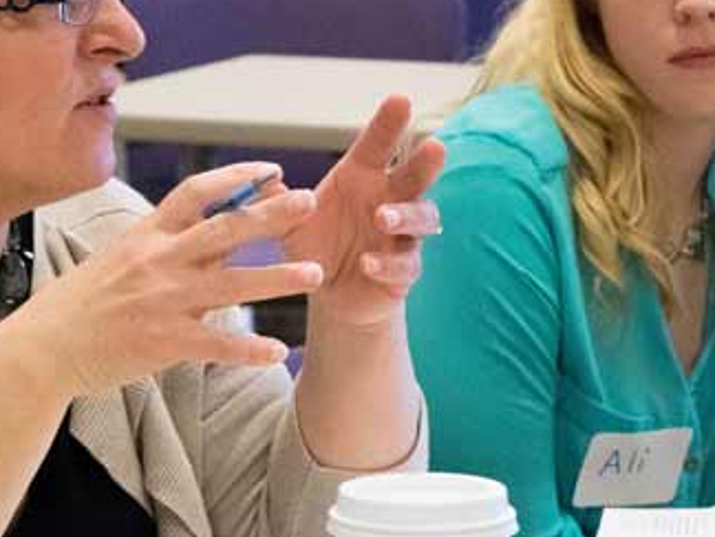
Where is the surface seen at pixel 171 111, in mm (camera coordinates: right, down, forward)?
(-276, -232, 4098)

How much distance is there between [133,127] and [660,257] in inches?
62.3

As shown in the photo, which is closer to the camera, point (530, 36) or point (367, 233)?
point (367, 233)

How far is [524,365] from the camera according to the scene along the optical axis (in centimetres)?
255

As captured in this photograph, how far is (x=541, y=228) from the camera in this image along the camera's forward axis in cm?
258

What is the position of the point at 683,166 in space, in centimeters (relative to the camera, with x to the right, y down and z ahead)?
(32, -10, 272)

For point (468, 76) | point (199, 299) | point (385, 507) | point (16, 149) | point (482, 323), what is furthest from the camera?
point (468, 76)

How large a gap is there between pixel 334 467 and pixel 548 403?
0.56 metres

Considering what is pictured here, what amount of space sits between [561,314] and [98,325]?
38.6 inches

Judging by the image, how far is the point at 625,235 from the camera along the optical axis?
103 inches

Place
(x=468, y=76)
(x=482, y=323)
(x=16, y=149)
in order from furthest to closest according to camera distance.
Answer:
(x=468, y=76)
(x=482, y=323)
(x=16, y=149)

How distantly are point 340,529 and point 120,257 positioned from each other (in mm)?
342

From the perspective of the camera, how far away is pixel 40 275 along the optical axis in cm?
211

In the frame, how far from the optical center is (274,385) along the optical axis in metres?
2.14

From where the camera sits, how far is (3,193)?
6.55 ft

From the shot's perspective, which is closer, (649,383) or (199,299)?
(199,299)

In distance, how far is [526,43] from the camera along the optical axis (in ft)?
9.05

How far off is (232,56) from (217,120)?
34.4 inches

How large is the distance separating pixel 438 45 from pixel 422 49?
0.09ft

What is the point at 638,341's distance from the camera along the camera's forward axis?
2644mm

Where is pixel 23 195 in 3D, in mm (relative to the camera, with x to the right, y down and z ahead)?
(-241, -53, 1991)

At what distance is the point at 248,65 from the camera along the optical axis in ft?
15.4

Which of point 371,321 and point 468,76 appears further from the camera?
point 468,76
